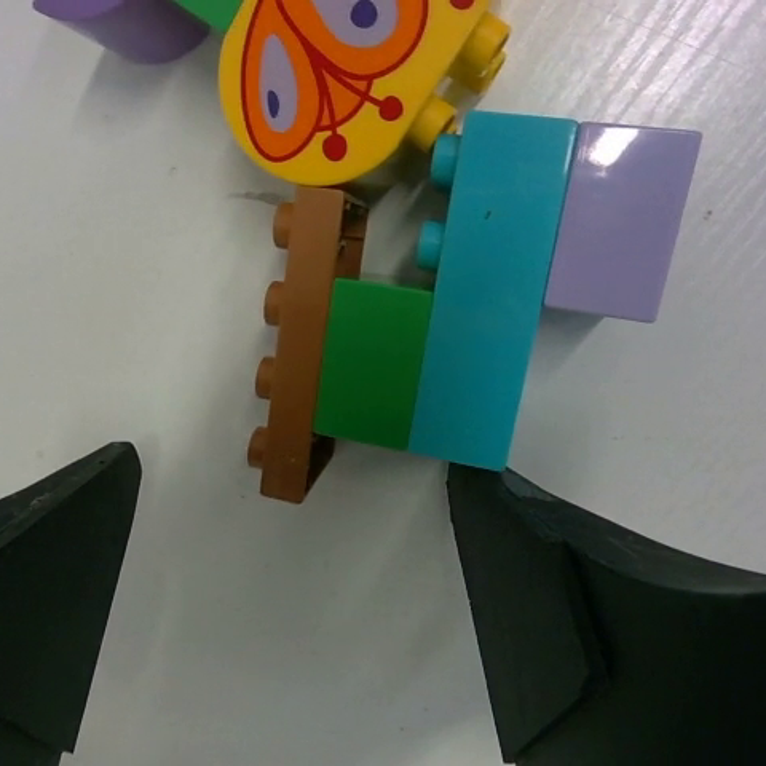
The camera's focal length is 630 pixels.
If the arm is centered on the purple brick at pixel <631, 179> and needs to be centered on the green brick at pixel <379, 323>, does it move right or left in the camera view?
A. right B. left
Answer:
B
So that the arms' paths don't cross, which object should the left-hand arm in the image handle, the green brick at pixel <379, 323> or the purple brick at pixel <631, 179>?
A. the green brick B. the purple brick
Answer:
A
